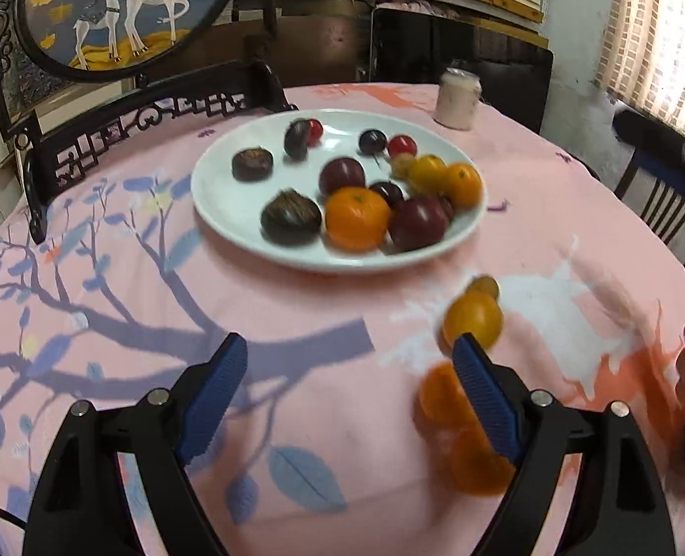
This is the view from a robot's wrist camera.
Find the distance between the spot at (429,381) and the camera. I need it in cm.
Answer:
~13.6 centimeters
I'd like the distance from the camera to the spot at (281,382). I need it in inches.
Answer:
~6.1 inches
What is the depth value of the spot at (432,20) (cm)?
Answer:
~77.0 centimeters
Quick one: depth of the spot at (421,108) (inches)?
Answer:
~18.0 inches
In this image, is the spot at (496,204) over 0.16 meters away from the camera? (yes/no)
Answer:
yes
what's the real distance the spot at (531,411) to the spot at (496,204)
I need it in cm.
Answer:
~25.3 centimeters
